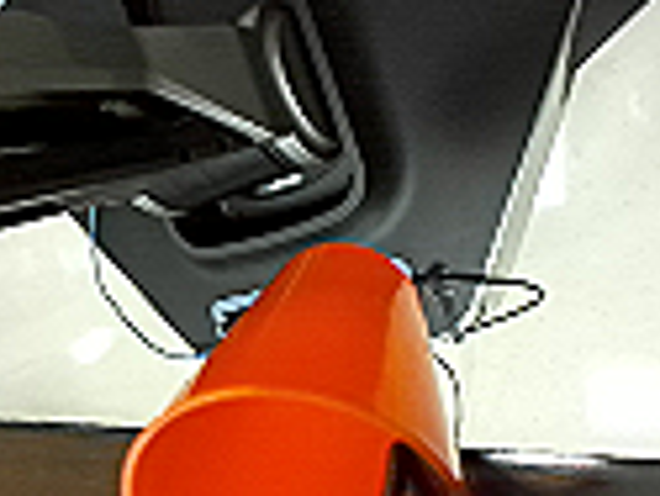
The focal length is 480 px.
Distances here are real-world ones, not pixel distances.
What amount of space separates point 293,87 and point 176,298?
0.283 m

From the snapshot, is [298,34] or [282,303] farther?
[298,34]

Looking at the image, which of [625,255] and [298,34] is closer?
[298,34]

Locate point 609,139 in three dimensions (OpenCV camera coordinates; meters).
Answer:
(0.359, -0.139, 0.591)

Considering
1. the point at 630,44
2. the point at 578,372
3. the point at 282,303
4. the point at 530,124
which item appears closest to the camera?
the point at 282,303

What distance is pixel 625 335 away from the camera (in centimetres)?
65.8

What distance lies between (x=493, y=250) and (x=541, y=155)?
0.383 ft

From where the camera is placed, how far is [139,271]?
0.539 m

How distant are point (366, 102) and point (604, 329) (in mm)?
525

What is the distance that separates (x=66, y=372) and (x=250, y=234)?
3.938 feet

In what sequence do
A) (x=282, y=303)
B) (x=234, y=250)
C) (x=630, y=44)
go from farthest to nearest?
(x=630, y=44)
(x=234, y=250)
(x=282, y=303)

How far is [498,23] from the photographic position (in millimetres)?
331

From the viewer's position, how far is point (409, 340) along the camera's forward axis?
0.143 meters

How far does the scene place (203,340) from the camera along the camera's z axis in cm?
52.0

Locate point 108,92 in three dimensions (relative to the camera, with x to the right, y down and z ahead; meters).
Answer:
(-0.109, -0.077, 0.243)

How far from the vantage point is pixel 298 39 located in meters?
0.357

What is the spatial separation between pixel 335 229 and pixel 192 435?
0.282m

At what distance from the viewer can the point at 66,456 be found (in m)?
1.396

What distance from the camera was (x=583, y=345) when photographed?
0.686 m

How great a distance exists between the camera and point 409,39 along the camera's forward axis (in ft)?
1.168

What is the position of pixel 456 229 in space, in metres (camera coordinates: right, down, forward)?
(0.100, -0.015, 0.368)

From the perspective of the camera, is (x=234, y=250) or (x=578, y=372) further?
(x=578, y=372)

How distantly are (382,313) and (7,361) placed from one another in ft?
5.536
